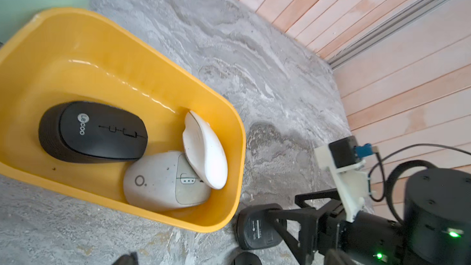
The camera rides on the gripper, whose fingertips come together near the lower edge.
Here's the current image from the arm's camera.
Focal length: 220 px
Compared with the fingertips, the white mouse at (205, 151) sits off to the side by 3.0 centimeters left.
Compared with the fingertips, the black mouse at (257, 230) sits off to the side by 3.7 centimeters right.
Compared with the fingertips, the mustard-yellow storage box at (28, 73) sits off to the side by 18.9 centimeters left.
Compared with the fingertips, the grey-white mouse at (162, 185) sits off to the side by 7.5 centimeters left.
From the wrist cam's viewpoint, getting the tool on the mustard-yellow storage box at (28, 73) means going up.
In the pointing direction, the distance still to close between the jaws and the grey-white mouse at (162, 185) is 12.5 centimeters.
The approach depth from the fingertips to the white mouse at (205, 151) is about 15.5 centimeters.
